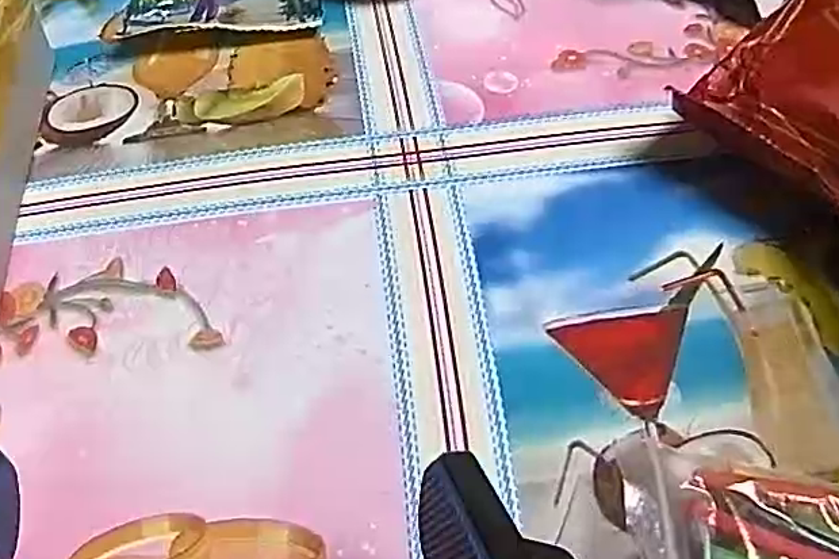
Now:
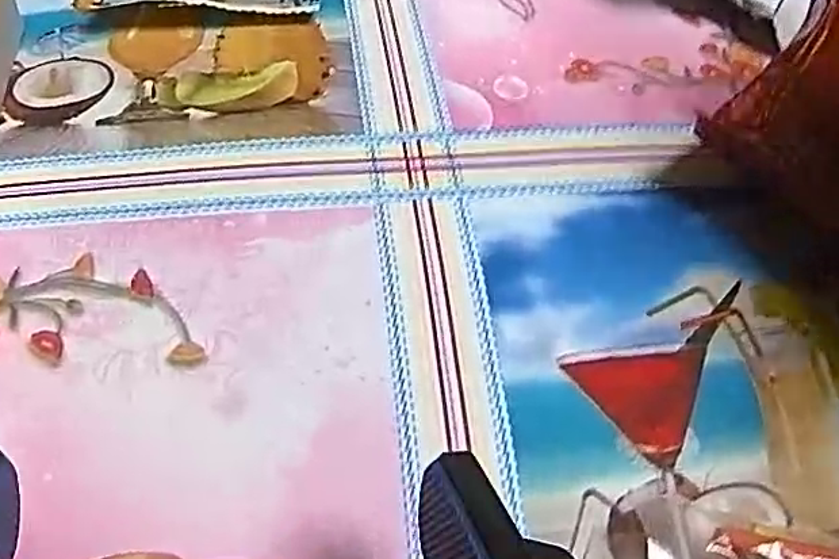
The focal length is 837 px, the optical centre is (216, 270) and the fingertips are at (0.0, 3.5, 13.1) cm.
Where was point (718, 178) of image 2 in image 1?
[700, 150]
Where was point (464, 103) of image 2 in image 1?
[458, 100]
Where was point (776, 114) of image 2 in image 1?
[752, 85]
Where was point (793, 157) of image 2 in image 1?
[771, 126]
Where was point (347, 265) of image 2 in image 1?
[349, 253]
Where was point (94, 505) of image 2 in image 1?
[124, 476]
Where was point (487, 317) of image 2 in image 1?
[479, 291]
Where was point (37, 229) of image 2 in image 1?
[72, 239]
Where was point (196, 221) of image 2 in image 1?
[213, 222]
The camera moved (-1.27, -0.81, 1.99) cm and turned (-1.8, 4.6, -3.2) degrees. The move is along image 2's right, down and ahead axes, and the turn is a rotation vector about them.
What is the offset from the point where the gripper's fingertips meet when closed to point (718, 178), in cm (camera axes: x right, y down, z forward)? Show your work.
In image 1: (700, 150)
Lens distortion: noticeable, but triangulation still works here
With the camera's turn undone = (700, 150) rotated by (1.8, -4.6, 3.2) degrees = (622, 153)
Parallax in x = 622 − 718 = -96 px
Pixels from centre = 622 − 216 = 406 px
Depth = (focal length × move right − pixels from centre × move ahead) ÷ parallax = (837 × (-1.27) − 406 × 1.99) ÷ (-96) = (-1062.99 − 807.94) ÷ (-96) = -1870.93 ÷ (-96) = 19.5 cm
Right of the camera ≈ 13.5 cm
Down from the camera ≈ -2.5 cm
Offset = (right, down, depth) − fingertips = (13.5, -2.5, 19.5) − (0.0, 3.5, 13.1) = (13.5, -6.0, 6.4) cm
Between the fingers? no
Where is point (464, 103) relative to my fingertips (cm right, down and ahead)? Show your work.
In image 1: (458, 100)
Lens distortion: small
With the camera's turn undone = (458, 100) rotated by (1.8, -4.6, 3.2) degrees = (398, 88)
Parallax in x = 398 − 464 = -66 px
Pixels from centre = 398 − 216 = 182 px
Depth = (focal length × move right − pixels from centre × move ahead) ÷ parallax = (837 × (-1.27) − 182 × 1.99) ÷ (-66) = (-1062.99 − 362.18) ÷ (-66) = -1425.17 ÷ (-66) = 21.6 cm
Right of the camera ≈ 6.7 cm
Down from the camera ≈ -4.5 cm
Offset = (right, down, depth) − fingertips = (6.7, -4.5, 21.6) − (0.0, 3.5, 13.1) = (6.7, -8.0, 8.5) cm
Between the fingers? no
